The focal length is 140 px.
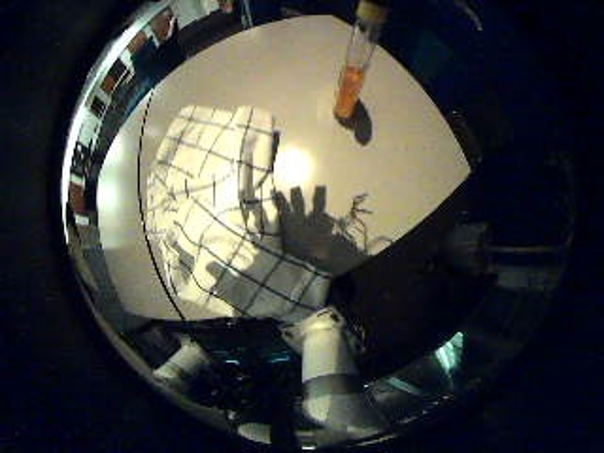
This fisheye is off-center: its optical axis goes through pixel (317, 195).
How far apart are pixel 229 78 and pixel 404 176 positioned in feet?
1.558

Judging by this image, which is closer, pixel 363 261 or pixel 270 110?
pixel 363 261

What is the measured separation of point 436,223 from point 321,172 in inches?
50.96

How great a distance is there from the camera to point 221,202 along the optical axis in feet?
0.661

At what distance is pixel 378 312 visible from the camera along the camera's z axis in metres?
0.652

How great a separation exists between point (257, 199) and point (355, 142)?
0.640 ft

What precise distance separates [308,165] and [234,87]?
27.2 centimetres

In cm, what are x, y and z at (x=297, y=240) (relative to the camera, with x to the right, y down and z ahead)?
(-3.5, 8.0, 21.2)

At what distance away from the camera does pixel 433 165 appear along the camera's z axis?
0.251m

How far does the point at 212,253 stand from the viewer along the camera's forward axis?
0.162 meters

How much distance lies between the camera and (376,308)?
66.0 cm

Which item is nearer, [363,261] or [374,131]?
[363,261]

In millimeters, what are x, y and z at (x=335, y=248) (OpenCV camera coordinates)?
(24, 94, 214)

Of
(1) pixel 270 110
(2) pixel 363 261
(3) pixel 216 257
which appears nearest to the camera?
(3) pixel 216 257

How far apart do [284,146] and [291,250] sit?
174 millimetres

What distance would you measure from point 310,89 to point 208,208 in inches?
11.67

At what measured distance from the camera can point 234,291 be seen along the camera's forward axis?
0.153 meters

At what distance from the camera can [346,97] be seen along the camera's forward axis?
0.649 feet

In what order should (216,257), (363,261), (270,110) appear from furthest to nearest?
(270,110) > (363,261) > (216,257)

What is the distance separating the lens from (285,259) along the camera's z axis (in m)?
0.179

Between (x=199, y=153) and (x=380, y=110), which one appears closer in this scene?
(x=199, y=153)

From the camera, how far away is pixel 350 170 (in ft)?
0.776

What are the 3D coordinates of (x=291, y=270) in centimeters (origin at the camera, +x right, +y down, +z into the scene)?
(-3.9, 11.4, 17.8)
